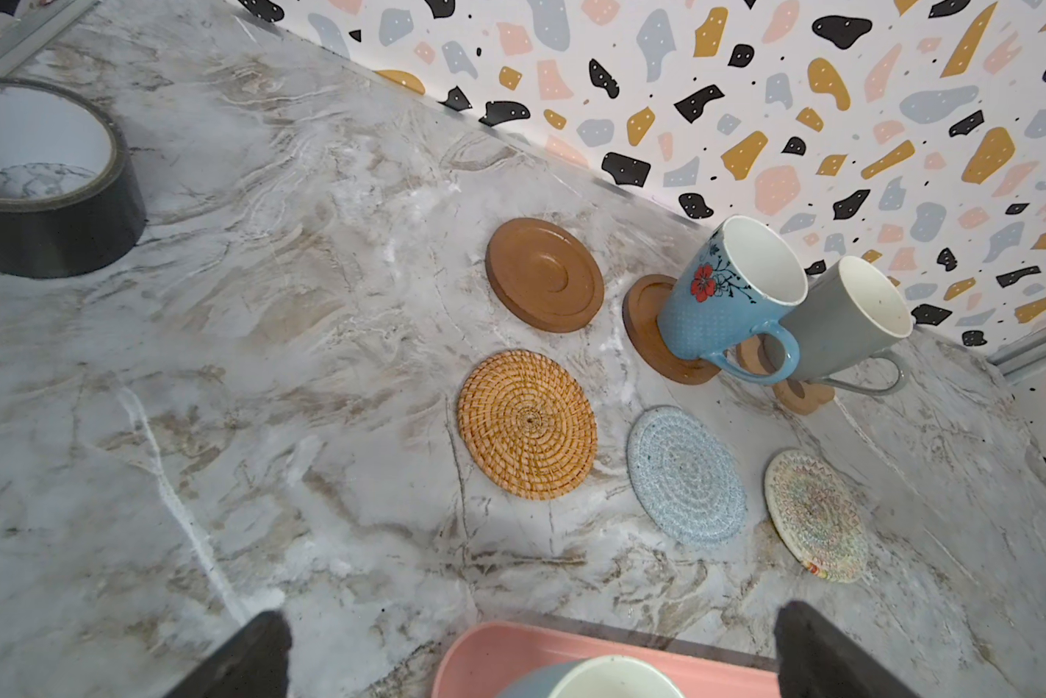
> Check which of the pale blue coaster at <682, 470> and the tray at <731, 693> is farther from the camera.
pale blue coaster
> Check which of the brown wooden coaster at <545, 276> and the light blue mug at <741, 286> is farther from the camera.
brown wooden coaster
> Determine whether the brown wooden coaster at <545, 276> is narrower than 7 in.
Yes
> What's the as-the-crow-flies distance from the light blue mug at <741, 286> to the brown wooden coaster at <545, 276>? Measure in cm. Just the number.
15.6
